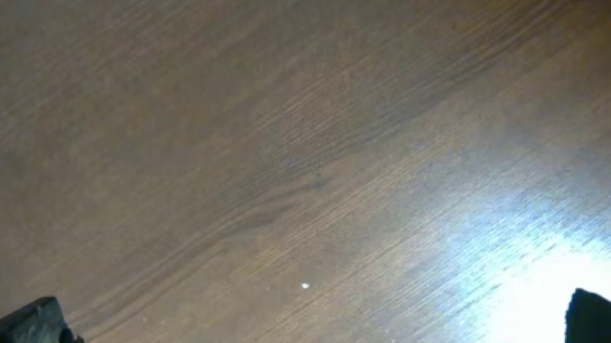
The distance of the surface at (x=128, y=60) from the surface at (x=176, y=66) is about 0.038 metres.
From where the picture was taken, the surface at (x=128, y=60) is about 0.375 metres away.
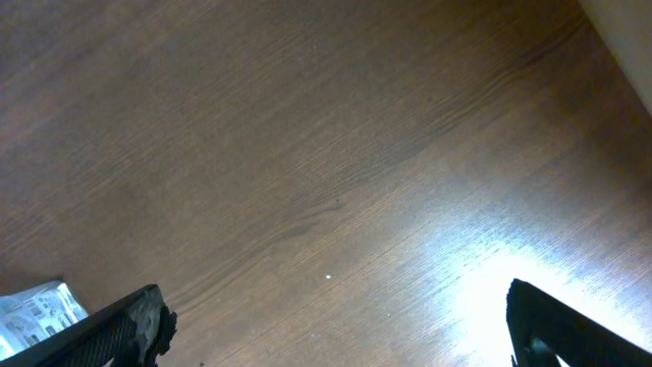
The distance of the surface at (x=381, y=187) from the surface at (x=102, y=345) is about 0.340 metres.
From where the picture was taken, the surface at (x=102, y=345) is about 0.068 metres away.
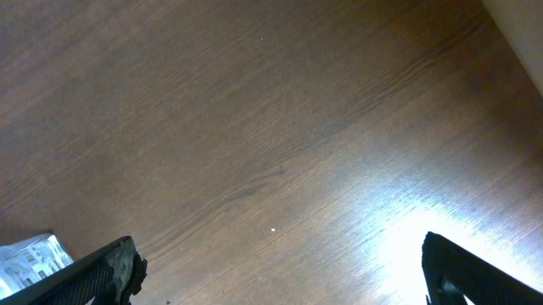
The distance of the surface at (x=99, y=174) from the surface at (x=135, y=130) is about 0.079 metres.
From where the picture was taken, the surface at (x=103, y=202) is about 0.381 metres away.
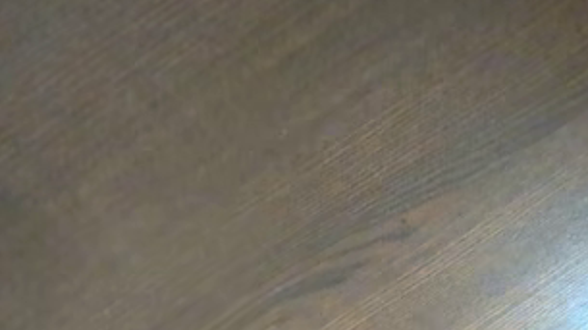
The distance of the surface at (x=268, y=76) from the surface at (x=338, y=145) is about 0.060 metres.
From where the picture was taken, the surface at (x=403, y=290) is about 0.379 metres away.
